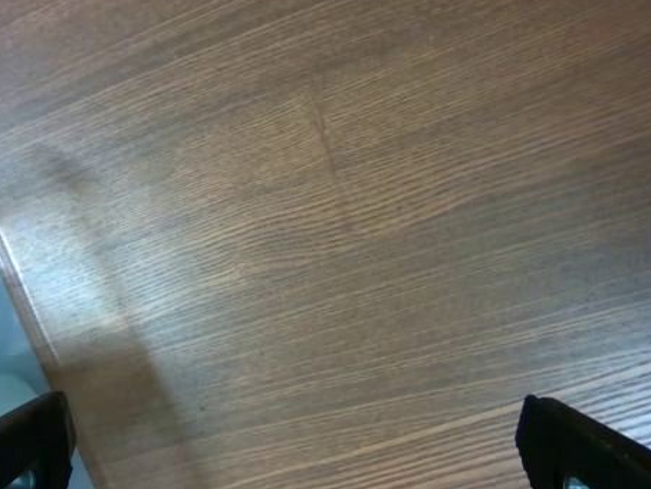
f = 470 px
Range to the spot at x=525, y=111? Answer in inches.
10.9 in

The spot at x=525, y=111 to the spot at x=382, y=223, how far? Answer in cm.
10.5 cm

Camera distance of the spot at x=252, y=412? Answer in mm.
296 mm

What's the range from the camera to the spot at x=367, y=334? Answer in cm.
28.8 cm

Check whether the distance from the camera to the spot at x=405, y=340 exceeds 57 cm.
No

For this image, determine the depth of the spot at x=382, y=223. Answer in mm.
285 mm

